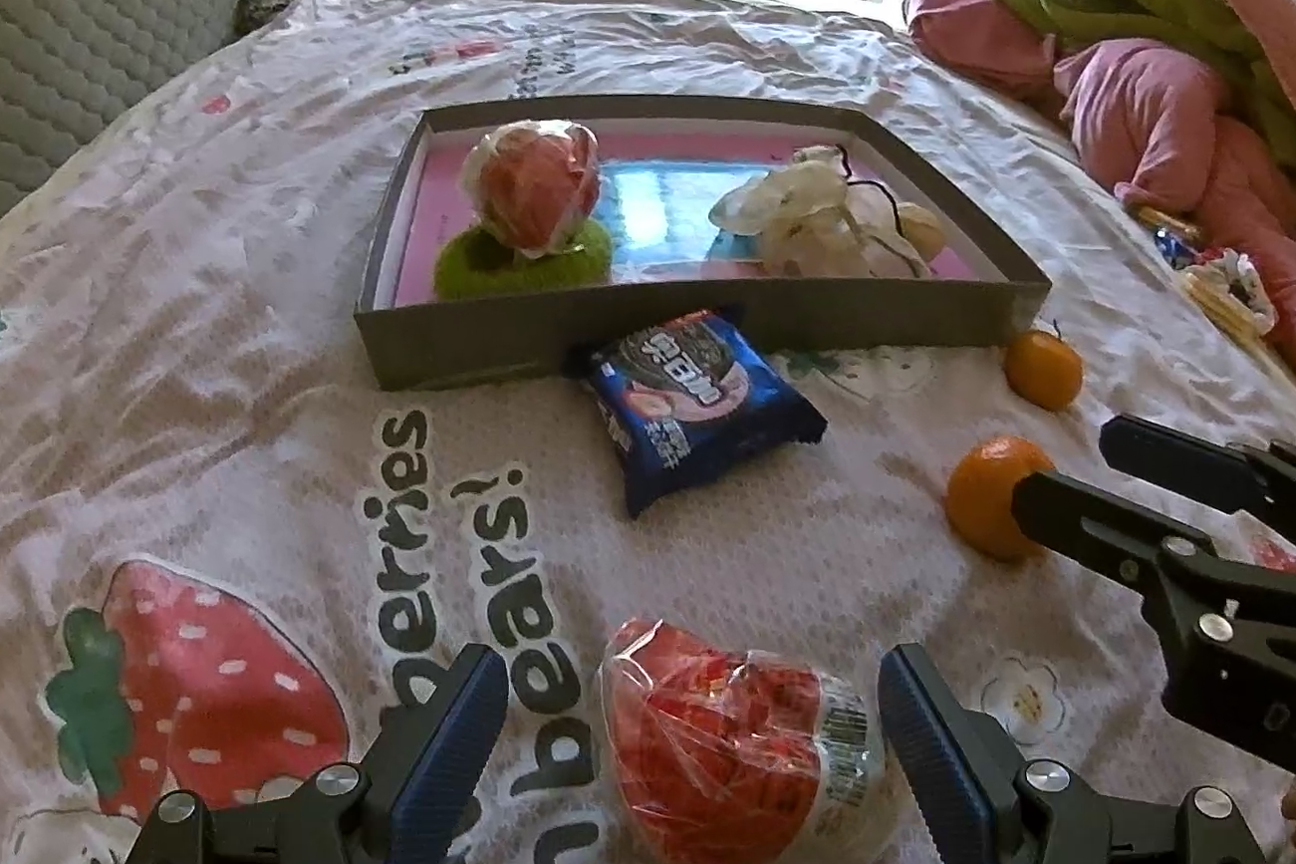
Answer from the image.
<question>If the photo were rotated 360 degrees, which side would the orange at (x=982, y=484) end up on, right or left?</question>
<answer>right</answer>
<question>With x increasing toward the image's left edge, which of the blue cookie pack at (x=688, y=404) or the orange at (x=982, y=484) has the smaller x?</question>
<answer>the orange</answer>
